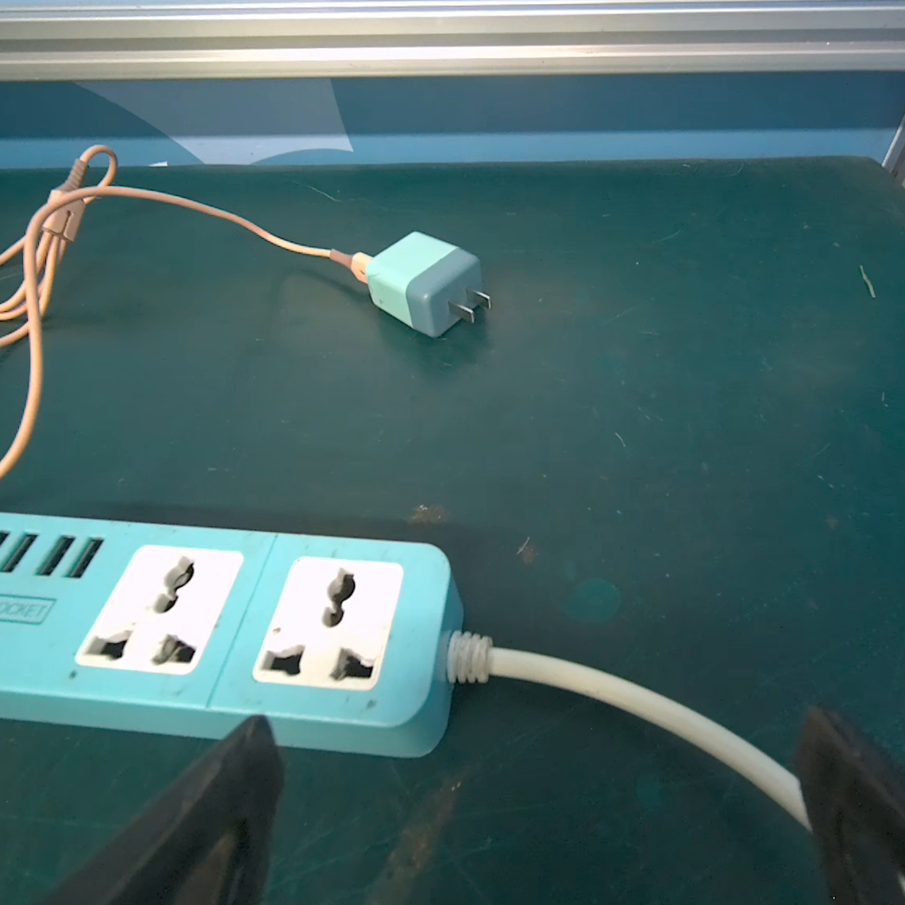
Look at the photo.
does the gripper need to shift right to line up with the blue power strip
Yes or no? No.
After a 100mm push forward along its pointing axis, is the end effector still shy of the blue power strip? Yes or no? No.
